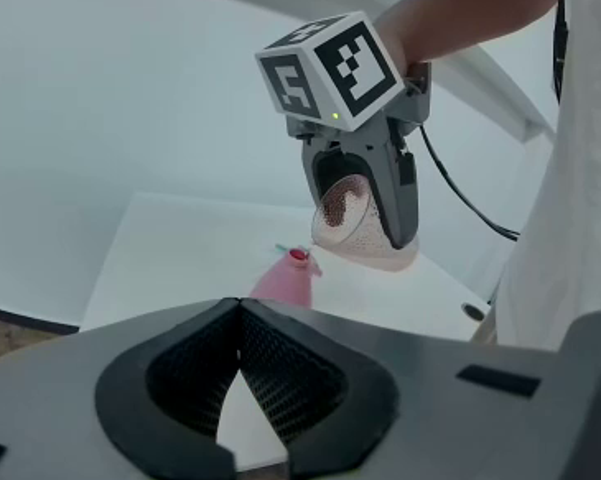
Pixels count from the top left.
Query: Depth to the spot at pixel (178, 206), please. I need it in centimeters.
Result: About 58.1 centimeters.
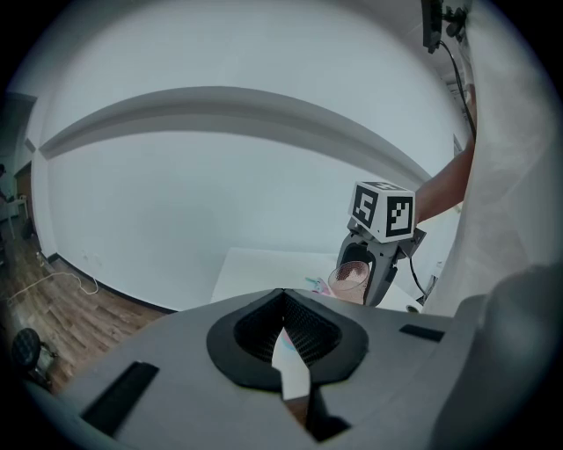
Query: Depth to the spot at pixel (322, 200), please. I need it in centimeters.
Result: About 73.3 centimeters.
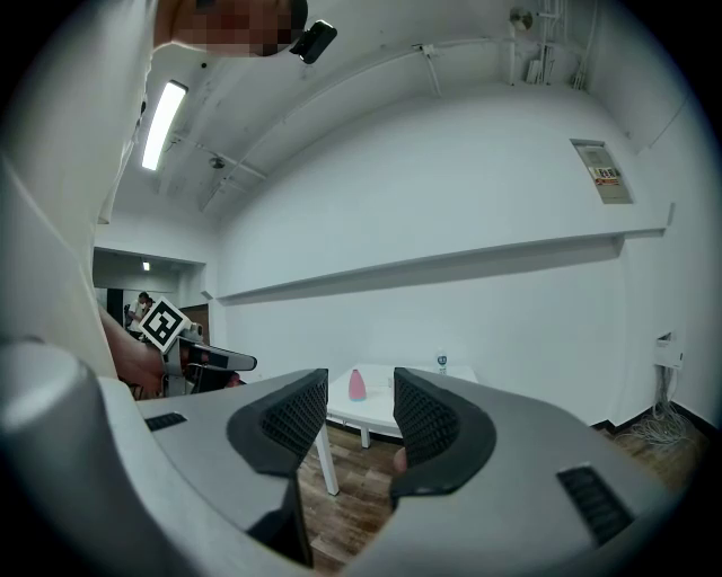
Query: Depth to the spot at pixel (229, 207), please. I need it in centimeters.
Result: About 275.8 centimeters.
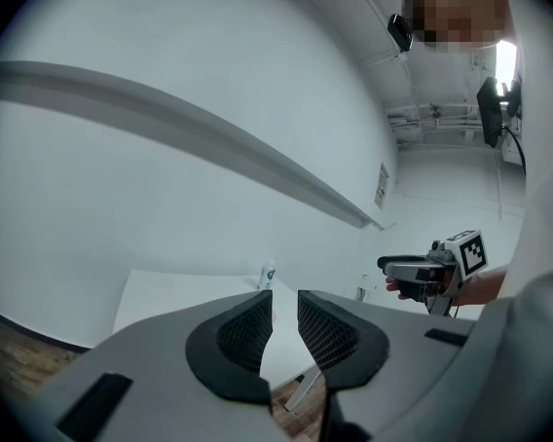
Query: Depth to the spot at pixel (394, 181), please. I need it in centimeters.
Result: About 205.5 centimeters.
